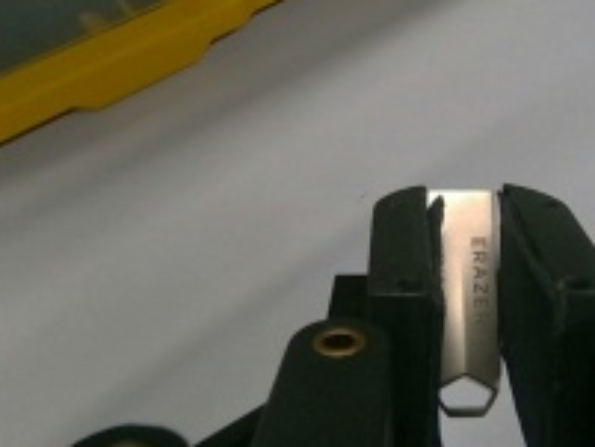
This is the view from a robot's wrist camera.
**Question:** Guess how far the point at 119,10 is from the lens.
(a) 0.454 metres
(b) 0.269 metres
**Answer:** b

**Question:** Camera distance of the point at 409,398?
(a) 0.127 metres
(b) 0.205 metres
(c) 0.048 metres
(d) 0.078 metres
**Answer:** d

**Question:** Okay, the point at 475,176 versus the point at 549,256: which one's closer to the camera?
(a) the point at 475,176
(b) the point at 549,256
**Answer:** b

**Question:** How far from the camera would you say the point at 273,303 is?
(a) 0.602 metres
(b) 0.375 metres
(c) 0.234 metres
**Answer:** c

